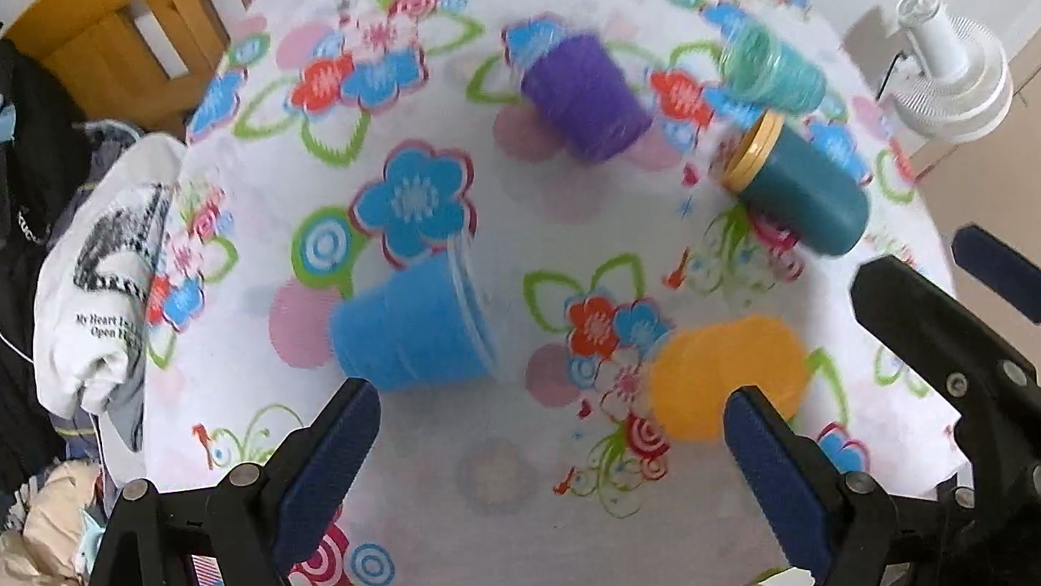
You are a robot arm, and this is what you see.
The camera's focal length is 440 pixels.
### What's the camera depth reading for the purple cup located at (578, 90)?
around 26.0 centimetres

### What's the camera depth reading for the blue cup located at (419, 330)?
around 18.9 centimetres

### Can I get the width of the blue cup located at (419, 330)?
around 5.5 centimetres

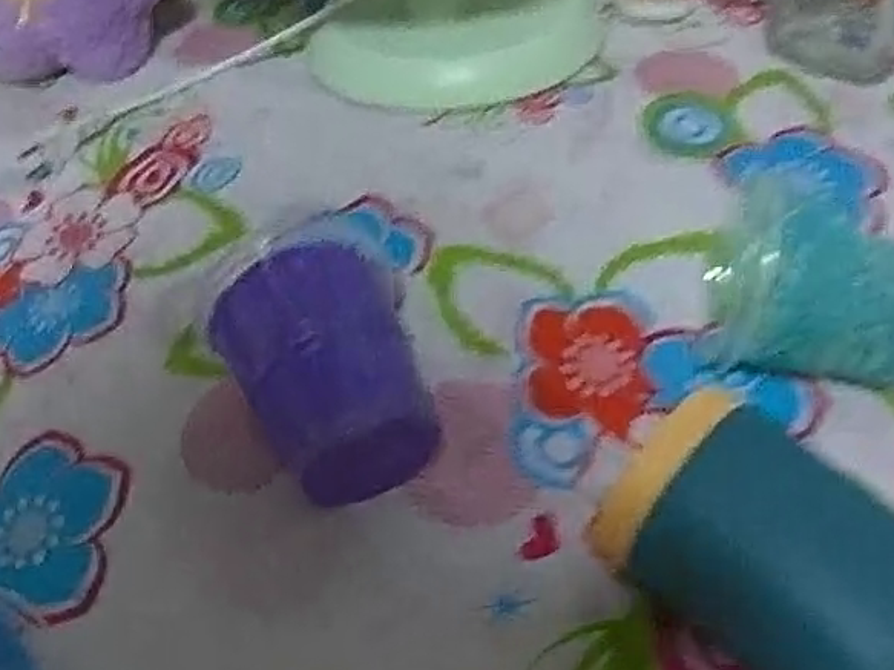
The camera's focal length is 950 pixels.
### What's the camera depth reading for the teal-green glitter cup located at (805, 295)?
around 29.2 centimetres

### What's the camera depth reading for the purple cup located at (302, 328)?
around 30.9 centimetres

### Can I get the width of the purple cup located at (302, 328)?
around 5.7 centimetres

